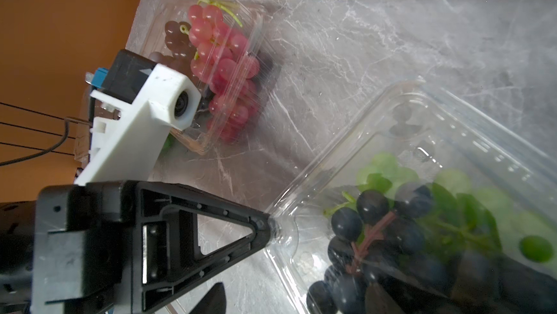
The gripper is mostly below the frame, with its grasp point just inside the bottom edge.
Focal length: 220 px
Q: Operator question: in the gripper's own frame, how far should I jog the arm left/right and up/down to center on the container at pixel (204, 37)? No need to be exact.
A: 0.09 m left, 0.10 m up
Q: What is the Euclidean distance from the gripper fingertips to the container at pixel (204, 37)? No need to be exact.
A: about 0.22 m
